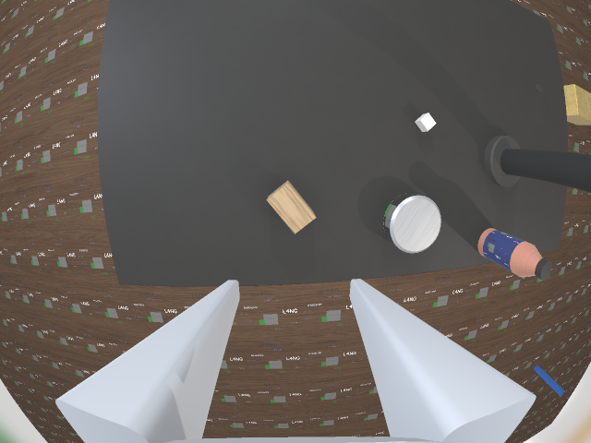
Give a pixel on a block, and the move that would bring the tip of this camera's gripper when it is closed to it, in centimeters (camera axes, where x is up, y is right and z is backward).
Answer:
[291,207], offset (5.8, -0.5, -18.2)

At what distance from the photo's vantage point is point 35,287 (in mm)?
1359

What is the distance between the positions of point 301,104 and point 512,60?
0.431 meters

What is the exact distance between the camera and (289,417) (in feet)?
5.390

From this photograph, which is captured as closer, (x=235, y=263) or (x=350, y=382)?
(x=235, y=263)

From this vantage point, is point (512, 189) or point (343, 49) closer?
point (343, 49)

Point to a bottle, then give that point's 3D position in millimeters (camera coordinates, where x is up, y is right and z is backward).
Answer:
(513, 254), at (-49, 329, -313)

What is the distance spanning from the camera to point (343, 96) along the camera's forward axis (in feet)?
1.137

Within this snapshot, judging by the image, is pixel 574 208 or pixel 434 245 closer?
pixel 434 245

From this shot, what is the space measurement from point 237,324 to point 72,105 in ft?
5.415

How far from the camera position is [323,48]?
12.98 inches

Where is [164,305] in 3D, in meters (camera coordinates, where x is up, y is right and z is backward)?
(-0.487, -0.762, -1.400)

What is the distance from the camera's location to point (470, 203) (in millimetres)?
387

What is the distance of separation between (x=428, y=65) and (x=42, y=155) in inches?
79.89

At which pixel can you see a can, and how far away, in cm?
(412, 222), 35.4 cm

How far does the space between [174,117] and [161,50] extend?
0.117 metres

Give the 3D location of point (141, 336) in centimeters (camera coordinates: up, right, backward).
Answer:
(-74.6, -99.7, -144.9)

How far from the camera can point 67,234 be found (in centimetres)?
128.5

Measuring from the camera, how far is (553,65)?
327 millimetres

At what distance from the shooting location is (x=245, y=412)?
1618mm
